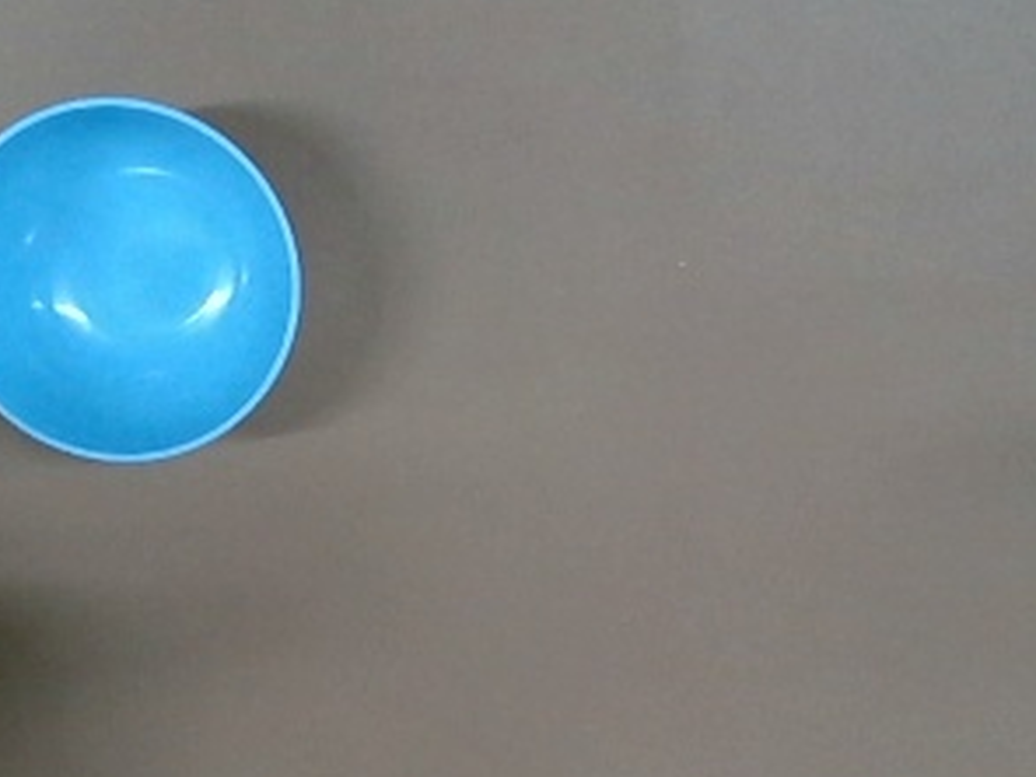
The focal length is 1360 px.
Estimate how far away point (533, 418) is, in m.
0.566
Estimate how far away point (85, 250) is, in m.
0.550
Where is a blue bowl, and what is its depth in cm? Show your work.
Position in the image: (117, 260)
Endpoints: (119, 99), (119, 460)
Size in the image = 460 - 99 = 361 px
Actual size ≈ 13.8 cm
Depth = focal length * actual size / size in the image = 1360 * 13.8 / 361 = 52.0 cm
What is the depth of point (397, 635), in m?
0.587
